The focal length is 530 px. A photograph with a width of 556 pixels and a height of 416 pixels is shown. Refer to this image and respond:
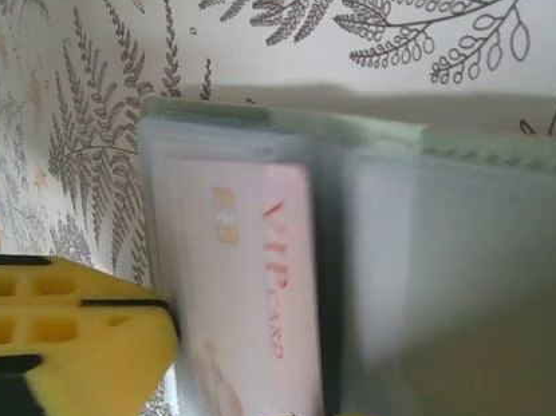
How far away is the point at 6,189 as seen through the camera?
1.130 feet

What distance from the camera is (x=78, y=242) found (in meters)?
0.242

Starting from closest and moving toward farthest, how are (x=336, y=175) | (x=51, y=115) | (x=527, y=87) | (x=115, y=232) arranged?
(x=527, y=87)
(x=336, y=175)
(x=115, y=232)
(x=51, y=115)

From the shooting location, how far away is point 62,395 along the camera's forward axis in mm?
111

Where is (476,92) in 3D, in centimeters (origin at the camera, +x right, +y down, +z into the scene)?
(2.9, -1.7, 7.7)

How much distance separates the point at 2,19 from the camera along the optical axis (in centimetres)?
28.9

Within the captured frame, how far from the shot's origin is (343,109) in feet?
0.326

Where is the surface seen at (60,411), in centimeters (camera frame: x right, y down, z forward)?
(-4.7, 4.4, 11.2)

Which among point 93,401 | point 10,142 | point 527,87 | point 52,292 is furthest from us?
point 10,142

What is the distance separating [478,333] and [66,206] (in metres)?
0.215

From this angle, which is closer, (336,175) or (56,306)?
(336,175)

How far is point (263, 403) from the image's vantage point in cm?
11.2

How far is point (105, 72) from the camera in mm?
188

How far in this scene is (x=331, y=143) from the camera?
9.5 cm

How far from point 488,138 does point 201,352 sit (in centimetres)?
8.9

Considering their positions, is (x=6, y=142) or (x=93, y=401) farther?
(x=6, y=142)

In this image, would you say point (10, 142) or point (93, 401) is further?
point (10, 142)

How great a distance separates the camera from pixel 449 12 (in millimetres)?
79

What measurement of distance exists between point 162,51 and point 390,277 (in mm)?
100

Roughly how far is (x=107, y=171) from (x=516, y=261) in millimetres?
163

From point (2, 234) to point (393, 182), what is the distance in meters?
0.366

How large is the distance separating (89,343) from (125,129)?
0.280 feet

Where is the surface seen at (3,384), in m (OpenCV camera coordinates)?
(-0.055, 0.035, 0.105)
